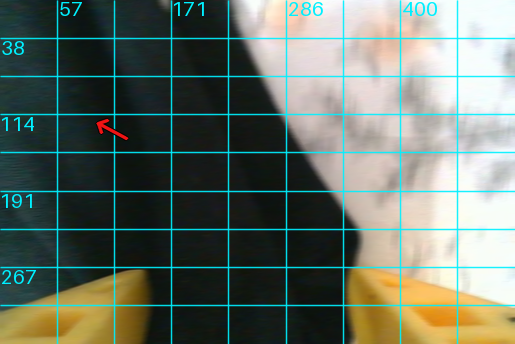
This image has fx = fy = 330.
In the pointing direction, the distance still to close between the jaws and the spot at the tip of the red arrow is 18 mm.
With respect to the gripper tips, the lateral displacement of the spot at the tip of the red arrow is 41 mm left.
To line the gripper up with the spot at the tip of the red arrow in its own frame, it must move 42 mm up.
